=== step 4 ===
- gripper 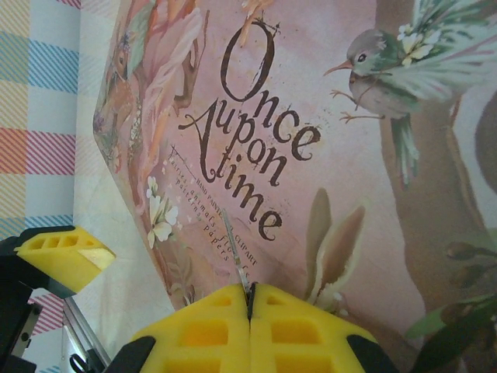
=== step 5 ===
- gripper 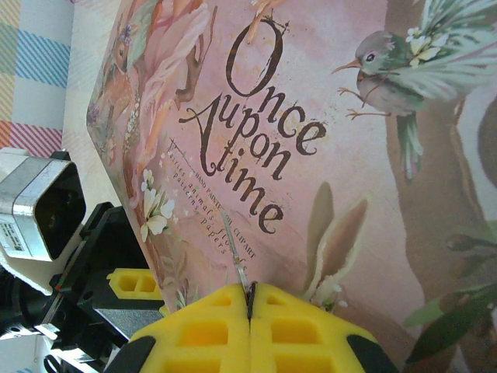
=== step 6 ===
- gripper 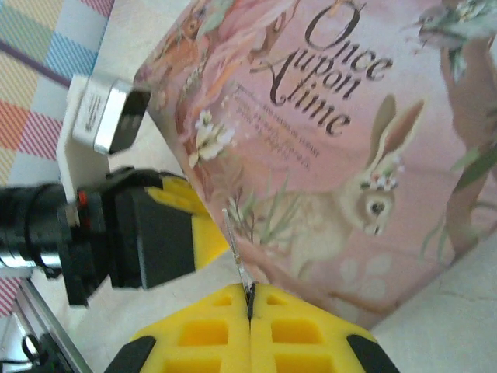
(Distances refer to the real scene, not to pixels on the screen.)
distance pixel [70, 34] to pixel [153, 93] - 60 centimeters.
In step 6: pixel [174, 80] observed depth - 20 centimeters.
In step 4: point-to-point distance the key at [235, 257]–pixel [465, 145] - 8 centimeters.
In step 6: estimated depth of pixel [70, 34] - 66 centimeters.
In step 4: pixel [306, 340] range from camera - 7 centimeters.
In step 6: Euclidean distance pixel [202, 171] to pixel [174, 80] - 7 centimeters.
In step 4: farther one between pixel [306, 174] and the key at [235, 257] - The key at [235, 257].
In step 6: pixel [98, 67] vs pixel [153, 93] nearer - Pixel [153, 93].
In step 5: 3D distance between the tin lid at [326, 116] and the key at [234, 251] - 6 centimeters.
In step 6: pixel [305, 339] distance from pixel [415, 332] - 14 centimeters.
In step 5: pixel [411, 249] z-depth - 7 centimeters.
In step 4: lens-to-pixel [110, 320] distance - 45 centimeters.
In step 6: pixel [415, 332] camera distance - 18 centimeters.
